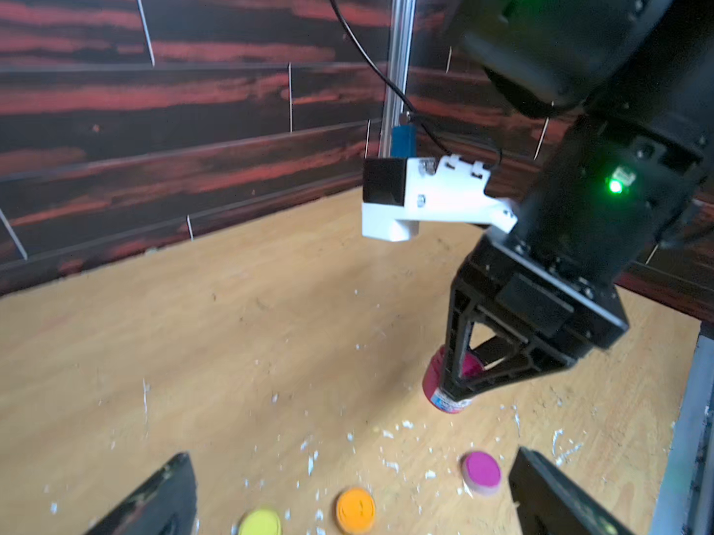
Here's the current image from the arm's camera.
(1) For alignment with the orange lid near (355, 511), what lateral step should the arm take? No need to be exact.
Solution: Right: 4 mm.
(2) For alignment with the yellow lid near (259, 533), what lateral step should the arm take?
A: right: 70 mm
B: left: 70 mm
Solution: B
(3) what's the forward distance to the yellow lid near (259, 533) from the fingertips along the approach axis
A: 80 mm
B: 172 mm
C: 37 mm
D: 371 mm
Solution: A
(4) According to the camera on the gripper, do we move up or down to point at the orange lid near (355, 511)?
A: down
B: up
Solution: A
